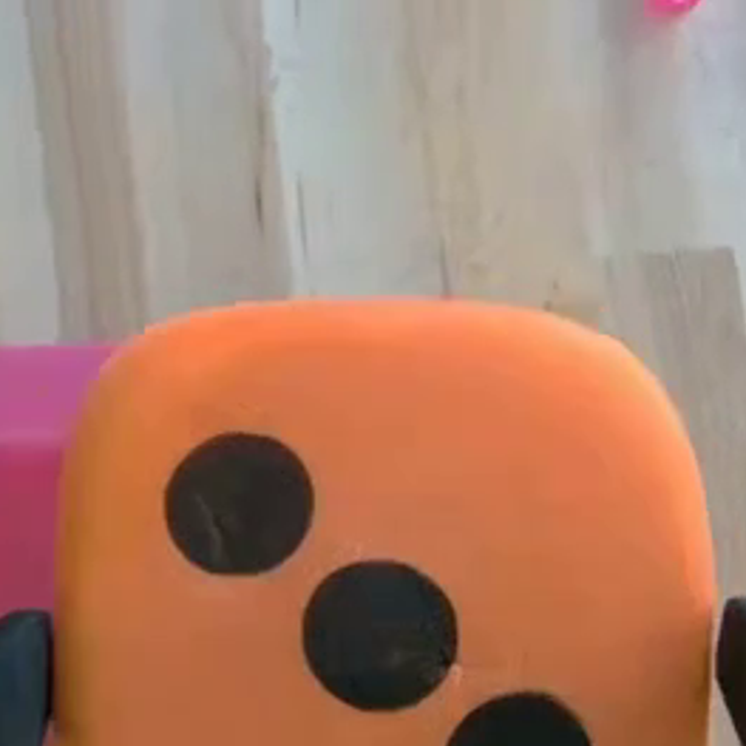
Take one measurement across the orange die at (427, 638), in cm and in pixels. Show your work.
Actual span ≈ 7.4 cm
Opposite edges: (58, 638), (710, 638)
Apparent span = 710 - 58 = 652 px
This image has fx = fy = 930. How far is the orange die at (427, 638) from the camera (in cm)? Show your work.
Depth = focal length × actual span / apparent span = 930 × 7.4 / 652 = 10.6 cm
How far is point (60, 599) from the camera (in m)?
0.104
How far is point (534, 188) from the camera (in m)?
0.280
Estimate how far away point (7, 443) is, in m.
0.270
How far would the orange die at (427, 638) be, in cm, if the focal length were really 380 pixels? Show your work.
Depth = focal length × actual span / apparent span = 380 × 7.4 / 652 = 4.3 cm
